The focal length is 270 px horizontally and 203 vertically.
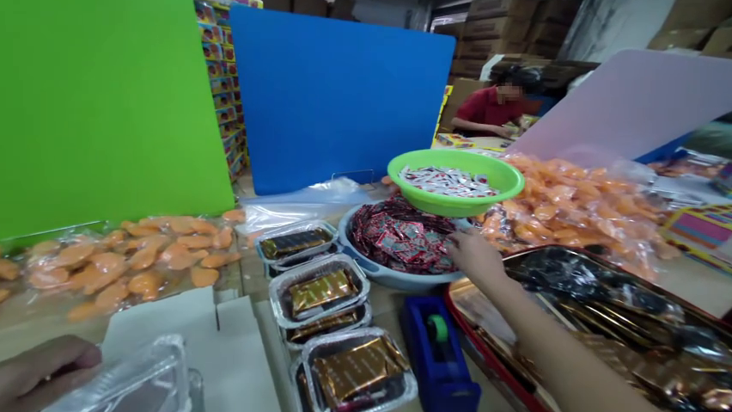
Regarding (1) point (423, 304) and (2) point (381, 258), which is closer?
(1) point (423, 304)

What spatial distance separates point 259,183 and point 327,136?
0.889 feet

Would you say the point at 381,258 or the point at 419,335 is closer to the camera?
the point at 419,335

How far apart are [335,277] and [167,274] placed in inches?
12.74

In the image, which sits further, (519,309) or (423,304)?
(423,304)

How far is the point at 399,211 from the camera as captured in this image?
65.6 cm

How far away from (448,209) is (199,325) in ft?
1.695

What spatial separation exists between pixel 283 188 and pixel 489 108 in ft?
5.698

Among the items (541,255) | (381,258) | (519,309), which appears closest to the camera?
(519,309)

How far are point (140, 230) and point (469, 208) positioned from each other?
0.708 m

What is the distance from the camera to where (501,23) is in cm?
257.5

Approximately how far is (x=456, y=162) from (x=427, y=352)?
1.899 feet

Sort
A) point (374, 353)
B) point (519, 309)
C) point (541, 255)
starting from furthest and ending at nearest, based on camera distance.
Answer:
point (541, 255), point (374, 353), point (519, 309)

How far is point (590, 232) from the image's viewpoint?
71.8cm

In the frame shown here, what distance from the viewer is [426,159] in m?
0.766

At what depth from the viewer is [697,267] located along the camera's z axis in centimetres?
77.0

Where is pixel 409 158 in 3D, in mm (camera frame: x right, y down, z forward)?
(123, -182, 755)

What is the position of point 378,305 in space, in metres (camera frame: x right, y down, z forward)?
(0.020, 0.225, 0.523)

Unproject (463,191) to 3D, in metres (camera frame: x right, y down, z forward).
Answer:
(0.231, -0.049, 0.650)

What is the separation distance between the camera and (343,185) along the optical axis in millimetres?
880

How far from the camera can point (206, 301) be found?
46.0 cm

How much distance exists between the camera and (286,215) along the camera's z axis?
0.692 metres

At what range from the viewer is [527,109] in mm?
2100
